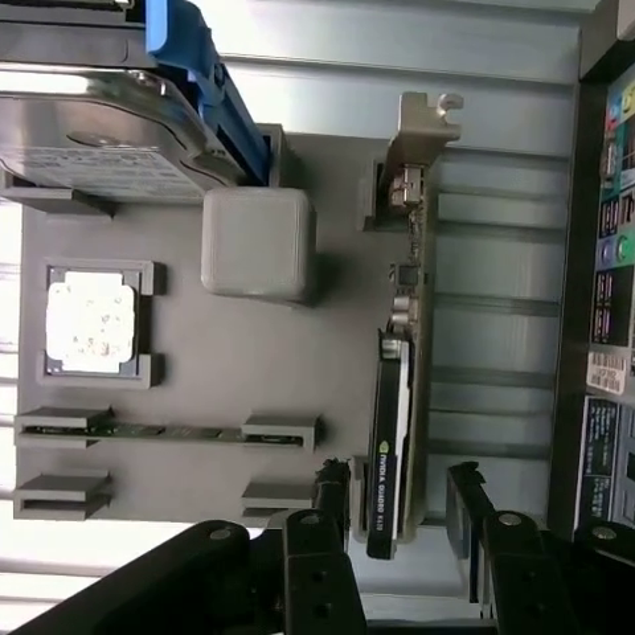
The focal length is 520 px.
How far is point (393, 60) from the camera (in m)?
0.281
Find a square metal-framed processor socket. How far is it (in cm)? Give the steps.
Location: (98, 298)
Edges: (99, 386), (102, 260)
Size in pixels = √((102 − 99)² + (386 − 260)²) = 126 px
Real size ≈ 6.4 cm
Depth = focal length × real size ÷ size in pixels = 520 × 6.4 ÷ 126 = 26.4 cm
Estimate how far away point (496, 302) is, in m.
0.286
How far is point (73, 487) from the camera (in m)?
0.261
